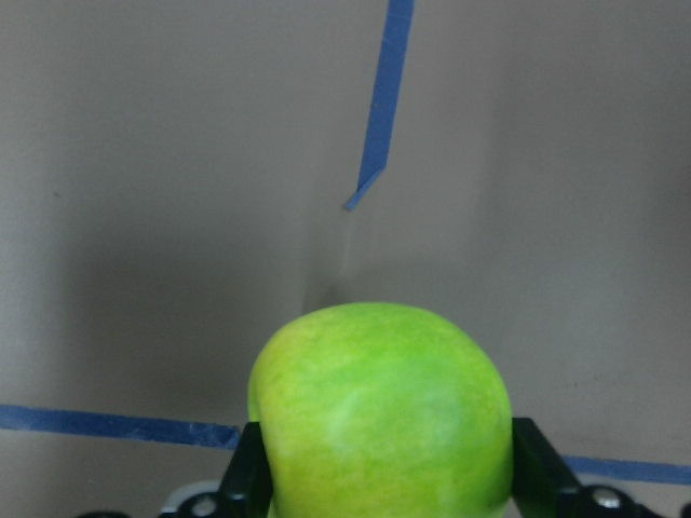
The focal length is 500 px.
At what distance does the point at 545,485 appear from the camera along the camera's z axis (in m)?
0.132

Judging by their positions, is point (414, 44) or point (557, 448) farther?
point (414, 44)

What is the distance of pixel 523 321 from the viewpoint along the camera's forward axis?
8.71 inches

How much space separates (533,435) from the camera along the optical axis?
149 millimetres

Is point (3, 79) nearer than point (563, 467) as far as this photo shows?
No

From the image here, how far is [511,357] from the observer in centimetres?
22.3

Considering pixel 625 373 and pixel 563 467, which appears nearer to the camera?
pixel 563 467

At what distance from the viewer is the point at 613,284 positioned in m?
0.223

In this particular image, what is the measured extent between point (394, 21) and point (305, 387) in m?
0.143

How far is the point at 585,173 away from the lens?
0.703 ft

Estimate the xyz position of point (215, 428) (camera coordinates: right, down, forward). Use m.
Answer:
(-0.057, 0.073, 0.212)

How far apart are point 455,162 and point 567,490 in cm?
12.9

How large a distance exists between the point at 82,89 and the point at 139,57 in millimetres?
24

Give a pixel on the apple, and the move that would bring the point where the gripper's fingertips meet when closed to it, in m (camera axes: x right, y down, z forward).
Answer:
[380,414], offset (-0.003, -0.014, -0.020)

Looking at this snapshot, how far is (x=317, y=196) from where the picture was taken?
0.203m

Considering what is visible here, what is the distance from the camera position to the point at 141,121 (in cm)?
19.1

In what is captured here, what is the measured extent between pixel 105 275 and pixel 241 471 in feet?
0.350

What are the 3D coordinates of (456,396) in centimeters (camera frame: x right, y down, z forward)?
(3.1, 4.0, 14.6)
